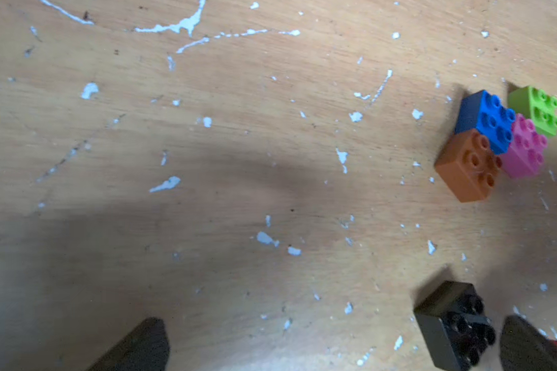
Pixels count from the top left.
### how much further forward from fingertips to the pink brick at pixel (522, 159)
The pink brick at pixel (522, 159): 147 millimeters.

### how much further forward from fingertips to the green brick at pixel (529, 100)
The green brick at pixel (529, 100): 187 millimeters.

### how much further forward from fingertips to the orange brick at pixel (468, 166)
The orange brick at pixel (468, 166): 117 millimeters.

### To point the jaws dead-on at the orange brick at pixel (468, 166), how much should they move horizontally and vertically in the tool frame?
The in-plane displacement from the gripper axis to the orange brick at pixel (468, 166) amounts to 88 millimeters right and 20 millimeters down.

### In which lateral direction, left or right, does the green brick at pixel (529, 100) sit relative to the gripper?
Right for the green brick at pixel (529, 100).

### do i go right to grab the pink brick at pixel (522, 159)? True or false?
true

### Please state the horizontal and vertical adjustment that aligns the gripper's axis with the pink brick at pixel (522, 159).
The alignment correction needed for the pink brick at pixel (522, 159) in gripper coordinates is 140 millimeters right and 33 millimeters down.

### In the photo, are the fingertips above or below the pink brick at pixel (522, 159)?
The fingertips appear below the pink brick at pixel (522, 159) in the photo.

